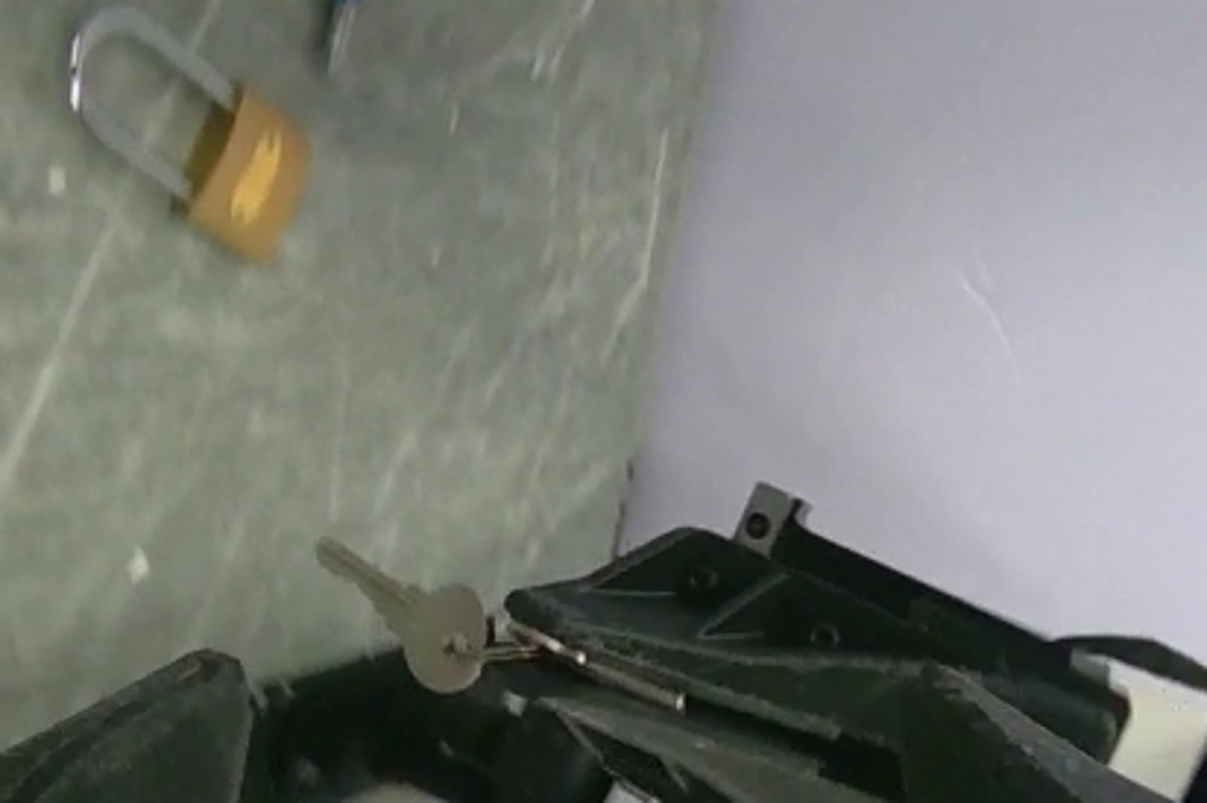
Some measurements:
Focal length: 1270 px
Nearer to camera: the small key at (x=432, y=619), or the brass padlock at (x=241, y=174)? Pretty sure it's the small key.
